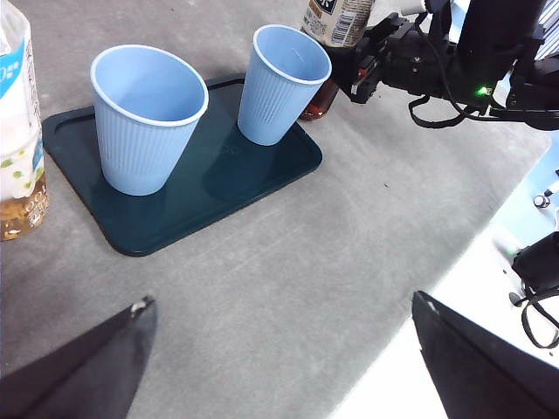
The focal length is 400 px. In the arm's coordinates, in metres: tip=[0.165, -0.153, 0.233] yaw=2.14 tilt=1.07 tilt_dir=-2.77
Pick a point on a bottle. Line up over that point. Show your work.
Bottle: at (24, 200)
Spot straight below the gripper: below the image
Gap right in the image ≈ -0.140 m
Gap up in the image ≈ 0.128 m
Image right, in the arm's axes = (cos(yaw), sin(yaw)) = (cos(2.14), sin(2.14)) = (-0.539, 0.842)
Image up, in the arm's axes = (-sin(yaw), cos(yaw)) = (-0.842, -0.539)
Move = gap right * image right + gap up * image up = -0.140 * (-0.539, 0.842) + 0.128 * (-0.842, -0.539) = (-0.032, -0.187) m
Target = tip + move = (0.165, -0.153) + (-0.032, -0.187) = (0.133, -0.340) m
Length of the move = sqrt((-0.032)^2 + (-0.187)^2) = 0.190 m
Lined up to begin with (within 0.02 m)? 0.190 >= 0.02, so no
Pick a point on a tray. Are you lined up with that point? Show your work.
Tray: at (224, 172)
Spot straight below the gripper: below the image
Gap right in the image ≈ 0.001 m
Gap up in the image ≈ 0.241 m
Image right, in the arm's axes = (cos(yaw), sin(yaw)) = (cos(2.14), sin(2.14)) = (-0.539, 0.842)
Image up, in the arm's axes = (-sin(yaw), cos(yaw)) = (-0.842, -0.539)
Move = gap right * image right + gap up * image up = 0.001 * (-0.539, 0.842) + 0.241 * (-0.842, -0.539) = (-0.203, -0.129) m
Target = tip + move = (0.165, -0.153) + (-0.203, -0.129) = (-0.038, -0.282) m
Length of the move = sqrt((-0.203)^2 + (-0.129)^2) = 0.241 m
Lined up (within 0.02 m)? 0.241 >= 0.02, so no
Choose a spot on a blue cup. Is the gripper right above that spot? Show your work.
Blue cup: at (150, 95)
Spot straight below the gripper: below the image
Gap right in the image ≈ -0.079 m
Gap up in the image ≈ 0.240 m
Image right, in the arm's axes = (cos(yaw), sin(yaw)) = (cos(2.14), sin(2.14)) = (-0.539, 0.842)
Image up, in the arm's axes = (-sin(yaw), cos(yaw)) = (-0.842, -0.539)
Move = gap right * image right + gap up * image up = -0.079 * (-0.539, 0.842) + 0.240 * (-0.842, -0.539) = (-0.159, -0.196) m
Target = tip + move = (0.165, -0.153) + (-0.159, -0.196) = (0.006, -0.349) m
Length of the move = sqrt((-0.159)^2 + (-0.196)^2) = 0.252 m
Lined up (within 0.02 m)? 0.252 >= 0.02, so no
